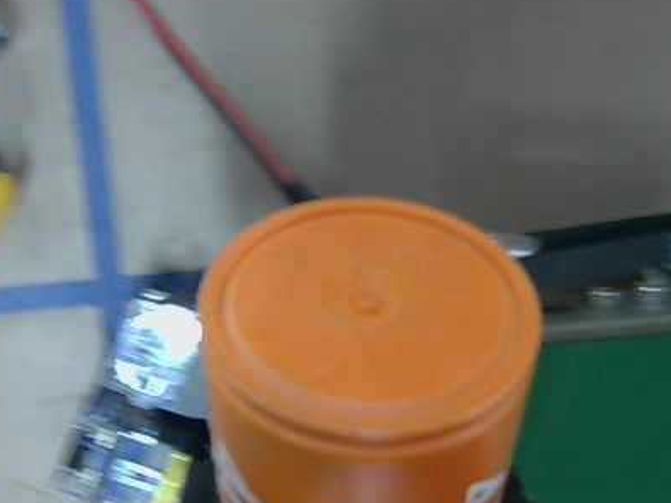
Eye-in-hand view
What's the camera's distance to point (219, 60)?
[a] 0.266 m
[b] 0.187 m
a
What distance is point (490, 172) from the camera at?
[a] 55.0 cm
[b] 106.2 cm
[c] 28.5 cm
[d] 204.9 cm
c
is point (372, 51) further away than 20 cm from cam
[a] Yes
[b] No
a
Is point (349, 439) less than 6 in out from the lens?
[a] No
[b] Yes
b
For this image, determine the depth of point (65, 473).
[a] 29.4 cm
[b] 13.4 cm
a
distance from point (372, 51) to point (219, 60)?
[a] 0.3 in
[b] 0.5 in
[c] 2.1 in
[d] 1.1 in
c
